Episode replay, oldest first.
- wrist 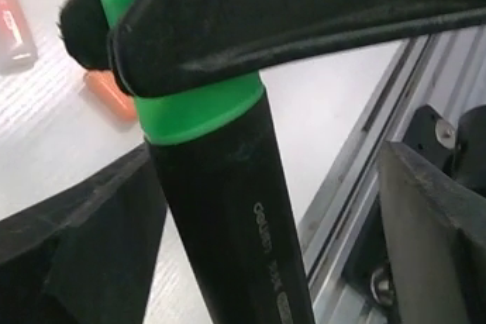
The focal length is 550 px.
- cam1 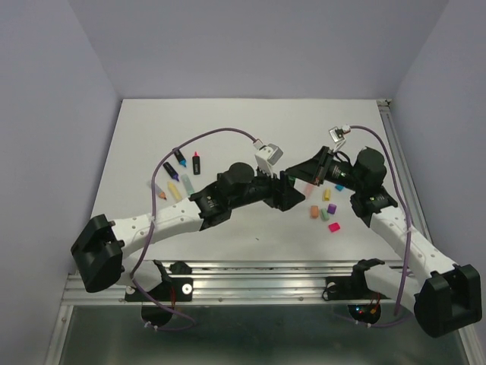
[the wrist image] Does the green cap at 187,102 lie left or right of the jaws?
left

